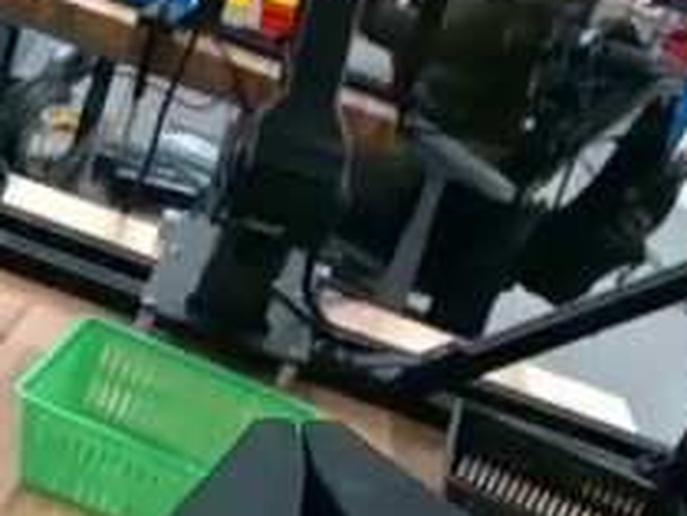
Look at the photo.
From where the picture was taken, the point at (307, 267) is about 79.6 centimeters away.
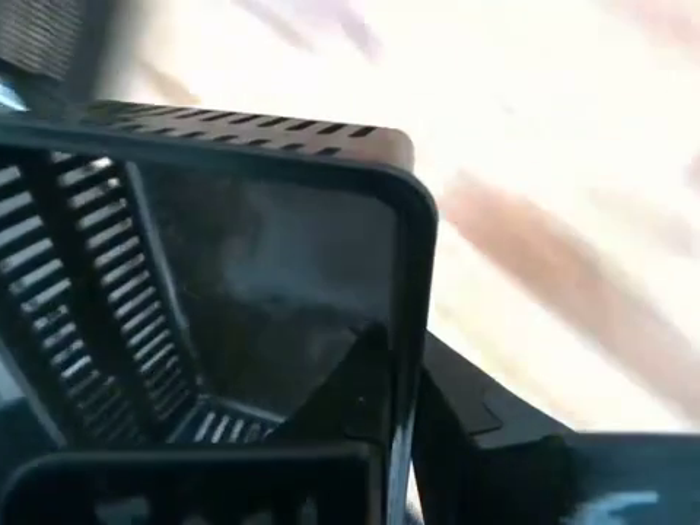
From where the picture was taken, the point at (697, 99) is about 23.5 centimeters away.
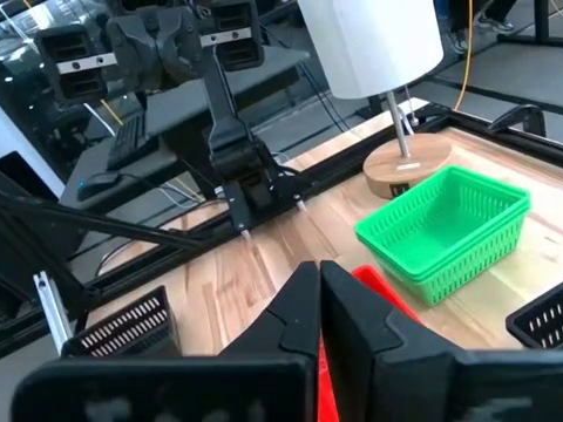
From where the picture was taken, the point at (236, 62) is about 36.9 centimeters away.
